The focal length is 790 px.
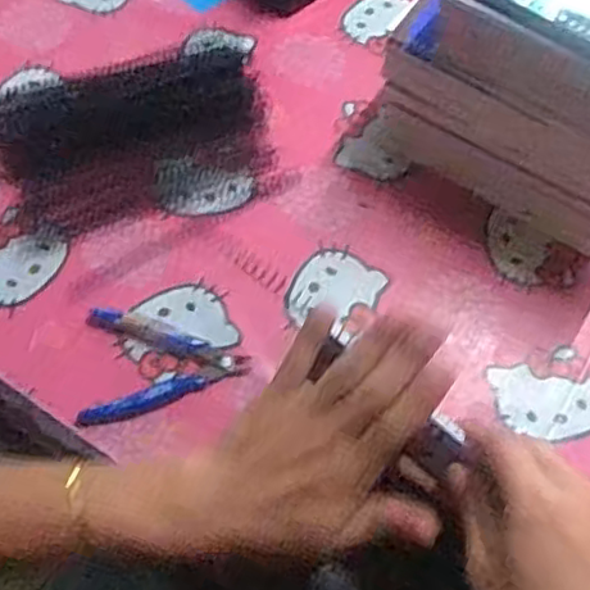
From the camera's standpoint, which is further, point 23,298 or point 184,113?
point 184,113

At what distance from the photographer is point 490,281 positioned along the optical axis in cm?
62.4

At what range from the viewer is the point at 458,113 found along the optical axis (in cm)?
60.8

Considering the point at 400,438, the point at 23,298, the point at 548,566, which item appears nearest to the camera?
the point at 548,566

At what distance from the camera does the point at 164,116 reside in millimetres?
667

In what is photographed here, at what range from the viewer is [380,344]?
0.41m

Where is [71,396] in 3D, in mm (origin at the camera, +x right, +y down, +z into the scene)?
(-160, 73, 561)

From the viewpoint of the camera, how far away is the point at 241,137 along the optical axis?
2.207 ft

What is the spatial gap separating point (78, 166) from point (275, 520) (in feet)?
1.18

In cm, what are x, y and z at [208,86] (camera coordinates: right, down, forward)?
(-7.6, -18.4, 69.0)

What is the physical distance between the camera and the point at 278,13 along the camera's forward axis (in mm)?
752

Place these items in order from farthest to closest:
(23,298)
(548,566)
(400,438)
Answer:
(23,298)
(400,438)
(548,566)

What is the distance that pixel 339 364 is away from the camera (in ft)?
1.38

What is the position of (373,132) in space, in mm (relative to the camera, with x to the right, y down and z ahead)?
(69, -142, 689)

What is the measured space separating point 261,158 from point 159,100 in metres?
0.10

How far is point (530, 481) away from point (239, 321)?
28.9 cm

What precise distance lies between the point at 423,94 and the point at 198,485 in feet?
1.15

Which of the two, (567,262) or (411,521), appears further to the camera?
(567,262)

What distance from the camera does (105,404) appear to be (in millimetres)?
551

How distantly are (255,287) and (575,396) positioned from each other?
0.25 metres

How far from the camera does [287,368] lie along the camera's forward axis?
42.9 cm

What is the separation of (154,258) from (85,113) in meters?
0.15

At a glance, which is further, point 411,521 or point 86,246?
point 86,246
